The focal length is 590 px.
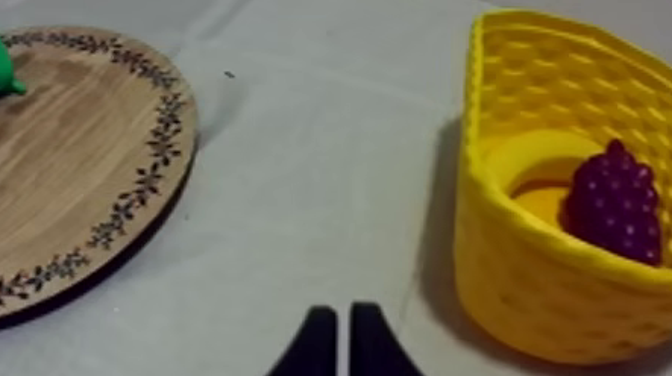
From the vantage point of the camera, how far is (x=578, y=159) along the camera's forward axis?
1.295 ft

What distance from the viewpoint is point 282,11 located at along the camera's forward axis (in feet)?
1.77

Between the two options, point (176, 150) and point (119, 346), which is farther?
point (176, 150)

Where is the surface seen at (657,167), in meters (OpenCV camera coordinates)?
(0.227, -0.015, 0.373)

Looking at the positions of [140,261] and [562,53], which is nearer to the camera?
[140,261]

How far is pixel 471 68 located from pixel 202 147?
0.613 feet

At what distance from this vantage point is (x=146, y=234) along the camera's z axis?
33.6cm

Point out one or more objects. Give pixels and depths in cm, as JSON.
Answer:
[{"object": "basket", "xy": [539, 282], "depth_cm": 25.5}, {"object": "grapes", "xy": [615, 202], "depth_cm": 34.0}]

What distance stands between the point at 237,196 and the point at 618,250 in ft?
0.78

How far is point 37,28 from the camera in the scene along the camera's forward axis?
1.528 ft

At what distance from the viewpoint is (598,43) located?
0.38m

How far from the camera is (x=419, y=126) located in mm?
439

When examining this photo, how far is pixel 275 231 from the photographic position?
1.152ft

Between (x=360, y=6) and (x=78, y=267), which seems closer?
(x=78, y=267)

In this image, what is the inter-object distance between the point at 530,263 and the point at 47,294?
24.2 cm

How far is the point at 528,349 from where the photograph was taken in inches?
11.65

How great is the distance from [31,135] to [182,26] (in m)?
0.18

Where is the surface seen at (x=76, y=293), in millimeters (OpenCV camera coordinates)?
(-144, 58, 301)
